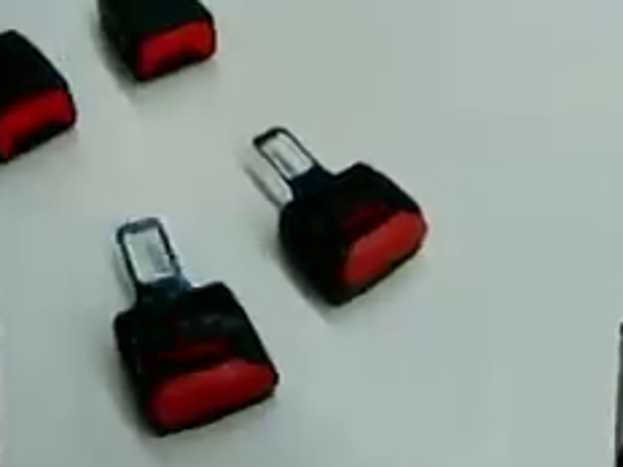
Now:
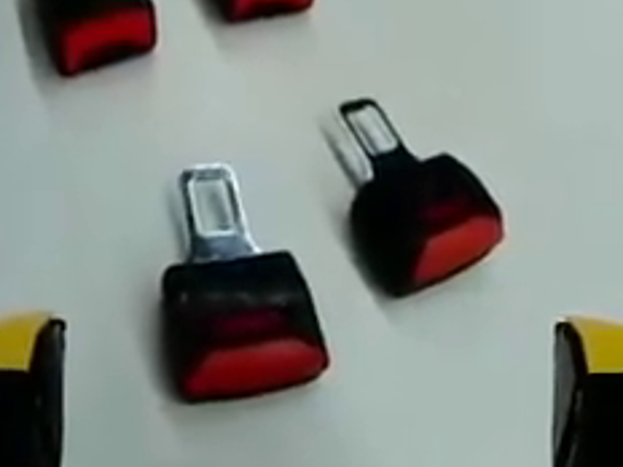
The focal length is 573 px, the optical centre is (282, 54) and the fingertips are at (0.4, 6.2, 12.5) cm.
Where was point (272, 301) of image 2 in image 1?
[215, 330]
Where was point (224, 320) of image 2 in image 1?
[174, 354]
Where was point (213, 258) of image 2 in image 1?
[155, 300]
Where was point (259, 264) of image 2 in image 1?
[197, 297]
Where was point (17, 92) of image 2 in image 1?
out of view
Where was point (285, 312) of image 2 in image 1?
[229, 338]
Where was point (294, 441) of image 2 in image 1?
[261, 457]
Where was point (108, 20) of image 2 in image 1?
[31, 104]
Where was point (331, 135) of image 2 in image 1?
[250, 167]
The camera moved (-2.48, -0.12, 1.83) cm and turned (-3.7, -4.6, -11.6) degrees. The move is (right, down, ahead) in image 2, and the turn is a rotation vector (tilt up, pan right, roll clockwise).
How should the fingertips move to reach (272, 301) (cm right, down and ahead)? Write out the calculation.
In image 1: (215, 330)
Lens distortion: too large to triangulate
Depth ≈ 17.9 cm
Right of the camera ≈ -0.3 cm
Down from the camera ≈ 8.3 cm
From the fingertips = (right, down, depth) − fingertips = (-0.3, 8.3, 17.9) − (0.4, 6.2, 12.5) = (-0.7, 2.1, 5.4) cm
Between the fingers? no
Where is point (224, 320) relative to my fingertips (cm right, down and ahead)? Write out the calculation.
In image 1: (174, 354)
Lens distortion: too large to triangulate
Depth ≈ 17.2 cm
Right of the camera ≈ -1.9 cm
Down from the camera ≈ 8.7 cm
From the fingertips = (right, down, depth) − fingertips = (-1.9, 8.7, 17.2) − (0.4, 6.2, 12.5) = (-2.3, 2.5, 4.7) cm
Between the fingers? no
